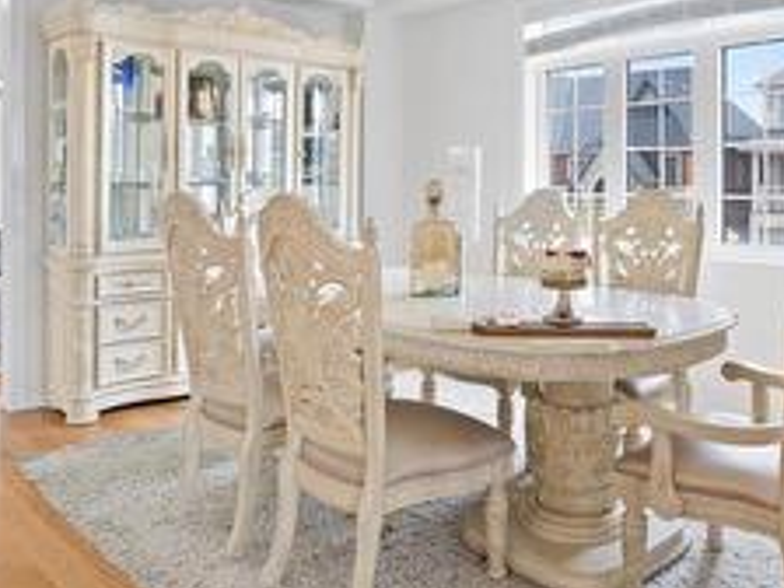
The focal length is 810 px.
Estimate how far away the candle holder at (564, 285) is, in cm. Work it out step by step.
Endpoints: (569, 245), (558, 328)
Real size ≈ 23.3 cm
Apparent size = sqrt((569 - 558)^2 + (328 - 245)^2) = 84 px
Depth = focal length * real size / apparent size = 810 * 23.3 / 84 = 224.7 cm
